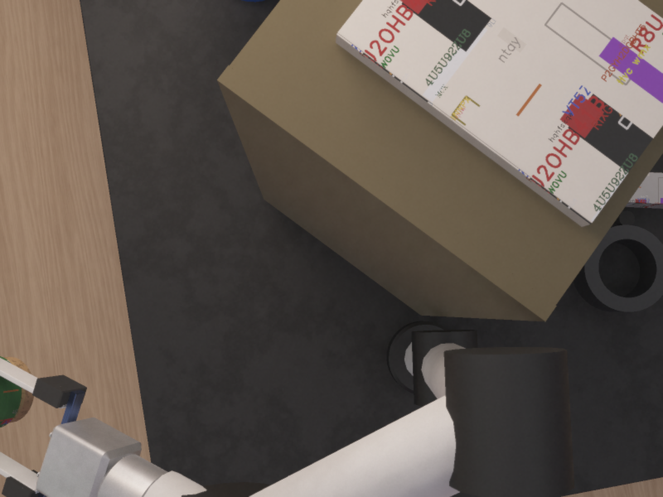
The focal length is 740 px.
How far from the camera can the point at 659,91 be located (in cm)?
46.9

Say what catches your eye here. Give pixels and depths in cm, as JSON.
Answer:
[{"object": "cap", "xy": [625, 219], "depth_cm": 98.9}]

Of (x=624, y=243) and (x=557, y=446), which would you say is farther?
(x=624, y=243)

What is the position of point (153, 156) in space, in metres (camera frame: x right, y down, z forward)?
(-0.239, -0.123, 0.991)

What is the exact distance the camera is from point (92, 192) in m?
1.661

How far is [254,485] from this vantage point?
56.2cm

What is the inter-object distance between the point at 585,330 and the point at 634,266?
111 millimetres

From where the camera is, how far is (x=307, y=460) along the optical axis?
0.964m

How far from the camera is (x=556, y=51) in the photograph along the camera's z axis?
0.469 m

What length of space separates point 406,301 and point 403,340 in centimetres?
4.9

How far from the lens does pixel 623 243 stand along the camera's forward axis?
0.991 metres

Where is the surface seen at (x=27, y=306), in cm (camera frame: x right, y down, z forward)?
(-67.3, 12.8, 163.6)

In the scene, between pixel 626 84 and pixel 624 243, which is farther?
pixel 624 243

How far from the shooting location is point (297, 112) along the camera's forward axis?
1.561ft

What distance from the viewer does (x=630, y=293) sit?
99.0 cm

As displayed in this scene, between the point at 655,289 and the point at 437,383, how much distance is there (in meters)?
0.479

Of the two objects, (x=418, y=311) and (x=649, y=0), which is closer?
(x=649, y=0)

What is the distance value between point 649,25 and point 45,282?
145.5 centimetres
